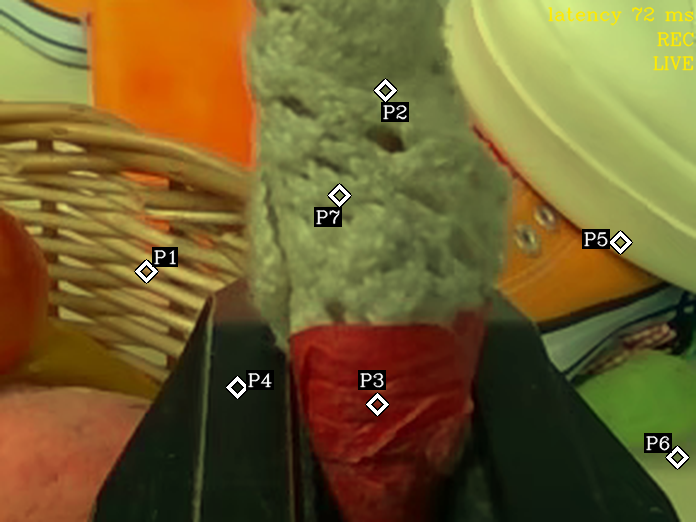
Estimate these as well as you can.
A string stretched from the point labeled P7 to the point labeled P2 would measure 0.7 centimetres.
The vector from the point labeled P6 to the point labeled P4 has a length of 26.1 centimetres.
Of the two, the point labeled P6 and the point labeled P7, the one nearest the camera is the point labeled P7.
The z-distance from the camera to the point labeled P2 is 6.2 centimetres.
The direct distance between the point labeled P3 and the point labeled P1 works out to 17.3 centimetres.
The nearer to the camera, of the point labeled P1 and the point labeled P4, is the point labeled P4.
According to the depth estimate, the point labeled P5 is 30.3 centimetres from the camera.
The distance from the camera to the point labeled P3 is 6.3 centimetres.
